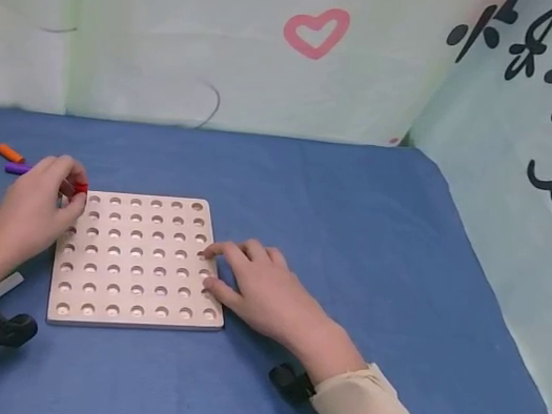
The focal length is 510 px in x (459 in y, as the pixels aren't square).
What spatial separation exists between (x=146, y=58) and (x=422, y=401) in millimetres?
542

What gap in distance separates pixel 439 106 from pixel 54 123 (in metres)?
0.60

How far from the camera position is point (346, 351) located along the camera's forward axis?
50.7cm

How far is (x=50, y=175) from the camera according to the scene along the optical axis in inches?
18.99

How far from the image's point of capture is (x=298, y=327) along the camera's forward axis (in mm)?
513

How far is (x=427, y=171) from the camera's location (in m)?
0.86

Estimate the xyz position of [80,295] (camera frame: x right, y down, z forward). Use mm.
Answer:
(-209, 107, 531)

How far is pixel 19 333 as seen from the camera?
43.5 cm

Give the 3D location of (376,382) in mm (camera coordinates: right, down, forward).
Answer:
(78, 162, 483)

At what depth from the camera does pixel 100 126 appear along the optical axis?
0.71 meters

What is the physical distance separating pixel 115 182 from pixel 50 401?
30.3 centimetres

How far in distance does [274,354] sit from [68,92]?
456 millimetres

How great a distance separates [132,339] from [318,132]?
17.91 inches

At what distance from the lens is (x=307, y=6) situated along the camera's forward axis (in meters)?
0.64

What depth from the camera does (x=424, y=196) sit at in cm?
82.2

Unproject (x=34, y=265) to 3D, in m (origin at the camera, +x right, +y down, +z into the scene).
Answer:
(-0.266, 0.074, 0.536)

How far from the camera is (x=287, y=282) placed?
0.56 m
